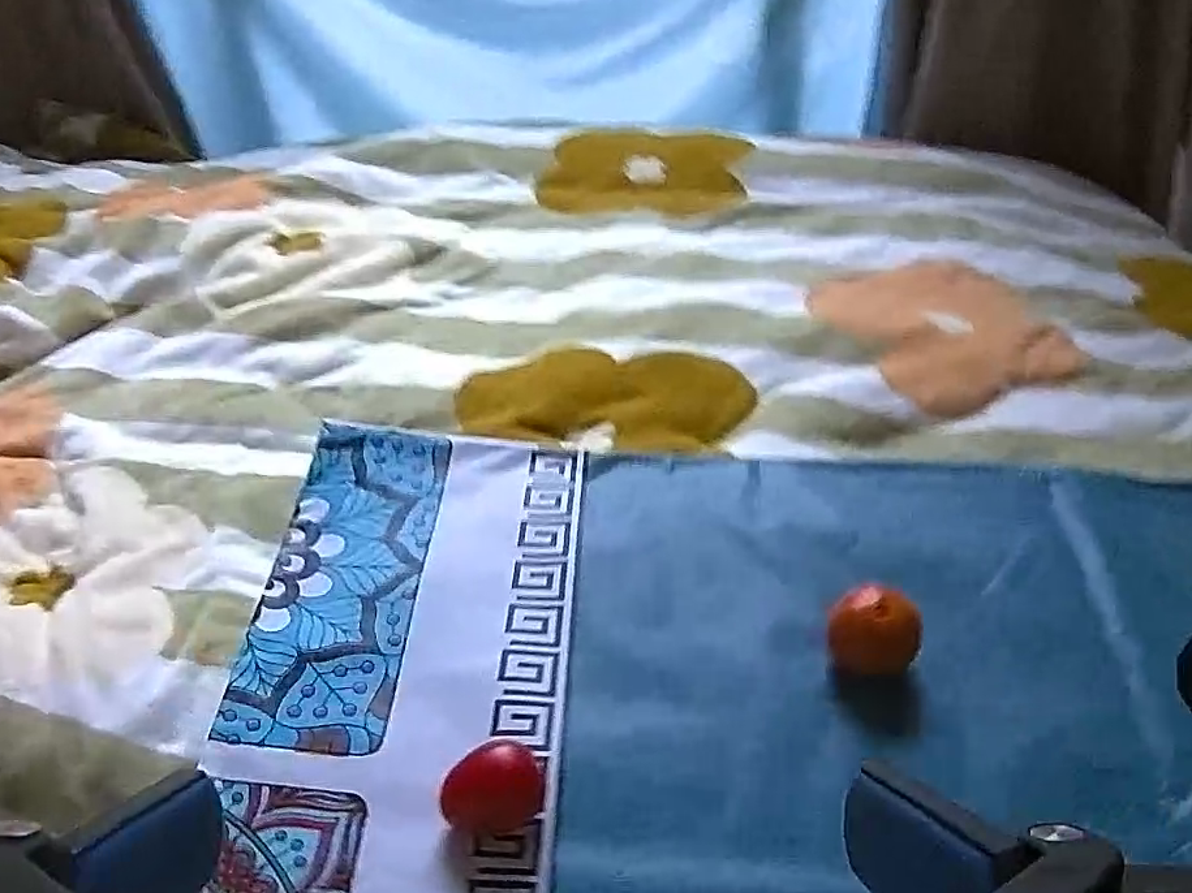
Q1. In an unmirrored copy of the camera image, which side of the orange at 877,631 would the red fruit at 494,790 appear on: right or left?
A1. left

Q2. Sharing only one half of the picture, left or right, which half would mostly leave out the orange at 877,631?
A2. left

